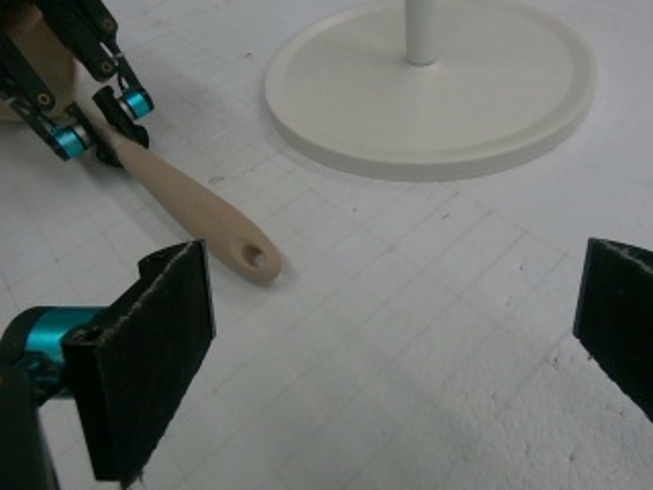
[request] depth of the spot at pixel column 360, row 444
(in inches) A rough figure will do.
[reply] 6 inches.
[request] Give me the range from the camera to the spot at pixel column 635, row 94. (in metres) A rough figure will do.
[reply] 0.25 metres.
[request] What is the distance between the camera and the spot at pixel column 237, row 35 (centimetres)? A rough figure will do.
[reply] 37 centimetres.
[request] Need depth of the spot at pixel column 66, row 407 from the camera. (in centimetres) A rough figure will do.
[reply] 17 centimetres.
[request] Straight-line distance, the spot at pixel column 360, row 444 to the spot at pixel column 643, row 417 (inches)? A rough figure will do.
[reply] 4 inches.
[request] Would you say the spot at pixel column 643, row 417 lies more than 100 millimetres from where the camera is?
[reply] Yes.
